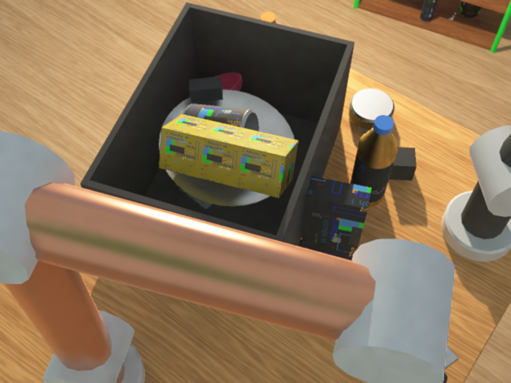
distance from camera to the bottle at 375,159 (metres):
1.059
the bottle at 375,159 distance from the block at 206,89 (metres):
0.303
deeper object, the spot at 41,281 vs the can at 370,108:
can at 370,108
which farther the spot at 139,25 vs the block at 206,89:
spot at 139,25
